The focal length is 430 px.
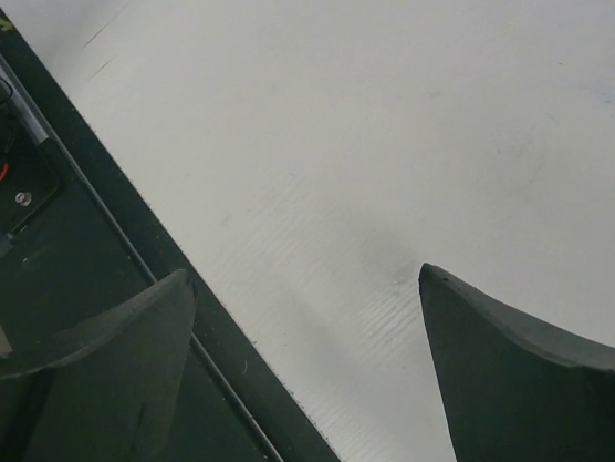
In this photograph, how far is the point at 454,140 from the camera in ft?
1.029

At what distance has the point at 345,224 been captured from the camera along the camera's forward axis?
0.319 metres

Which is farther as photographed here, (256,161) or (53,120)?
(53,120)

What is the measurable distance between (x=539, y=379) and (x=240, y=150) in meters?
0.317

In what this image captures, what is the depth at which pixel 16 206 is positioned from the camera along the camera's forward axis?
0.399 m

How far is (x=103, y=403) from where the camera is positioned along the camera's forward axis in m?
0.085

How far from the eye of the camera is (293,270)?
12.62 inches

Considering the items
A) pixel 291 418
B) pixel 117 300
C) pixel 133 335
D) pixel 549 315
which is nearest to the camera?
pixel 133 335

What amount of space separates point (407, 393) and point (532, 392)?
22.0cm

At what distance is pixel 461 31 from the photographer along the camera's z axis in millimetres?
335

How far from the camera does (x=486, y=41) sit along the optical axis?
328 mm

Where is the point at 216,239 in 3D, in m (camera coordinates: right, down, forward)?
(-0.073, 0.007, 0.344)

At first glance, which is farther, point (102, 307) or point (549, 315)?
point (102, 307)

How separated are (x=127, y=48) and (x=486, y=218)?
37.2 centimetres

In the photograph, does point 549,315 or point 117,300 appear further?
point 117,300

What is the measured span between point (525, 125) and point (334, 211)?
0.490 feet

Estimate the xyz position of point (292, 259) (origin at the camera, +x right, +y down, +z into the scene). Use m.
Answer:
(-0.011, 0.021, 0.323)

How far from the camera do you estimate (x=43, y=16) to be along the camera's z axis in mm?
473

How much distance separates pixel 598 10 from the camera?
0.311 m

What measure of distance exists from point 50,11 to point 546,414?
22.95 inches

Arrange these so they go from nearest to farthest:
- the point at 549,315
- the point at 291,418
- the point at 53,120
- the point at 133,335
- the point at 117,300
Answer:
the point at 133,335 → the point at 549,315 → the point at 291,418 → the point at 117,300 → the point at 53,120

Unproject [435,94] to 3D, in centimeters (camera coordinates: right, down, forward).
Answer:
(9.8, -10.4, 32.7)

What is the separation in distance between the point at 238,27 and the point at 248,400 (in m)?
0.321
